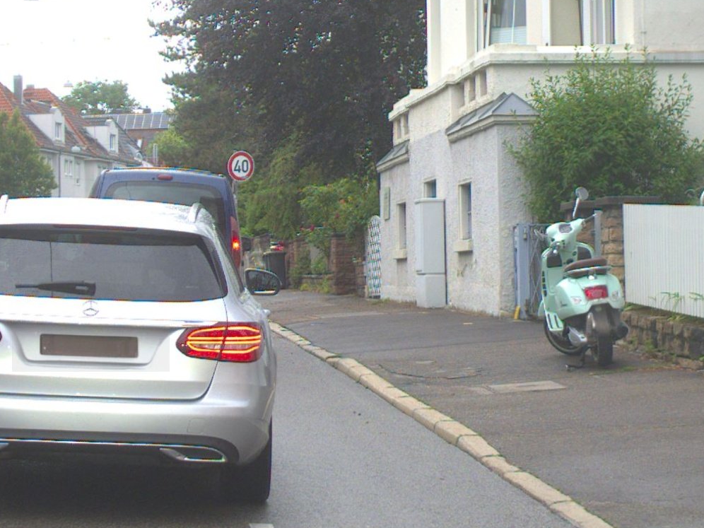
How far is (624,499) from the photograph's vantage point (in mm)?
12214

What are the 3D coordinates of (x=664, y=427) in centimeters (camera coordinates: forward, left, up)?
(1532, -196, -102)

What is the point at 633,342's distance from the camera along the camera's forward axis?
19.7 metres

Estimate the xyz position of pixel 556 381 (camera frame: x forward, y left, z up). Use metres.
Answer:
(19.12, -1.61, -0.92)

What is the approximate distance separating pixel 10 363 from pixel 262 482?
124 cm

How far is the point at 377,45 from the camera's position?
40.7 metres

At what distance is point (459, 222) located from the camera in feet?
104

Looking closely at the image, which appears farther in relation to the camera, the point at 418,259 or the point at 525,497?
the point at 418,259

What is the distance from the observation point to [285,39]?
4118 centimetres

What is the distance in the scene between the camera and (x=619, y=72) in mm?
28605

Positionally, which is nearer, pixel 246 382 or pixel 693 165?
pixel 246 382

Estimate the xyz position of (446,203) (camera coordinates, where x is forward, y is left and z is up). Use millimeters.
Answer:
(31752, -1237, 778)

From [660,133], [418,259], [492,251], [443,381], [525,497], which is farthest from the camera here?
[418,259]

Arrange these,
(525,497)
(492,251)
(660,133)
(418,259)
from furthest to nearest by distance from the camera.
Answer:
(418,259) > (492,251) > (660,133) > (525,497)

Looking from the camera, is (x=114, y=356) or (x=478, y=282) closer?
(x=114, y=356)

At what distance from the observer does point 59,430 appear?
10.7 m

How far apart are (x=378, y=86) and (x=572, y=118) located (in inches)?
529

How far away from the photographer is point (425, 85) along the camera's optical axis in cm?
3945

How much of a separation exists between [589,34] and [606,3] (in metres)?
0.50

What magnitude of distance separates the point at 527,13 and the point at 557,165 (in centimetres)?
744

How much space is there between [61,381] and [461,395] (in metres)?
7.85

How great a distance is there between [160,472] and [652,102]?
17392 millimetres

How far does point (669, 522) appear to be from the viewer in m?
11.3
